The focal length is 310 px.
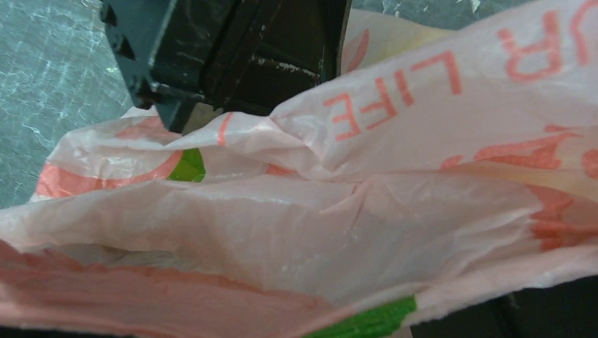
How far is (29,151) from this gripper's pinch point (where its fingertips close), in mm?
183

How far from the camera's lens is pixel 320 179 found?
3.34 inches

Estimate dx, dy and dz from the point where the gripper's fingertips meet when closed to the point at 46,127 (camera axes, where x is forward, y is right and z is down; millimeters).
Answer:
(48, -163, -45)

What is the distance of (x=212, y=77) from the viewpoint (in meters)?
0.071

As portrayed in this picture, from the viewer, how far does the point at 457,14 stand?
0.170 m

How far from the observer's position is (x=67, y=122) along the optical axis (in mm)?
195

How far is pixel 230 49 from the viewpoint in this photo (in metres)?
0.070

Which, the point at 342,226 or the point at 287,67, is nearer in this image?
the point at 342,226

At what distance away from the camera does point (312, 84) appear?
11.8 centimetres

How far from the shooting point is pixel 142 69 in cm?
6.6

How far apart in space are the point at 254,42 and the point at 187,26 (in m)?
0.018

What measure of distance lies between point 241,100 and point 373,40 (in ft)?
0.286

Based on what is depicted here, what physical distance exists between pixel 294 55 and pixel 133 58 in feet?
0.167

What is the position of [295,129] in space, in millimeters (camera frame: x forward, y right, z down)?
(77, -1, -10)

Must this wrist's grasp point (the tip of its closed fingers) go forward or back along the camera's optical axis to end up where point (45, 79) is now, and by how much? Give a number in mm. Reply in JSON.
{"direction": "forward", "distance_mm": 49}

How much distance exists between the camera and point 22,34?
20.3 centimetres

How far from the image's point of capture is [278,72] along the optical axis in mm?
103

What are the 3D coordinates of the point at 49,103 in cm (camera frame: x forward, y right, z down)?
(19.8, -16.3, -4.4)

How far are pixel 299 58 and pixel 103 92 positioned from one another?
15.3 centimetres

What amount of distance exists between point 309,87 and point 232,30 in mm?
54

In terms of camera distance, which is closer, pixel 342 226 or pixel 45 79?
pixel 342 226

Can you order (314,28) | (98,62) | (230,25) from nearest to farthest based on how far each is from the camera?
1. (230,25)
2. (314,28)
3. (98,62)

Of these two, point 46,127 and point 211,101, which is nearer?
point 211,101

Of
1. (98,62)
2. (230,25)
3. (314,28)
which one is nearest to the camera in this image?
(230,25)

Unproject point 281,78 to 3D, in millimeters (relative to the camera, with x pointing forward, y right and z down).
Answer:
(105, -6, -32)
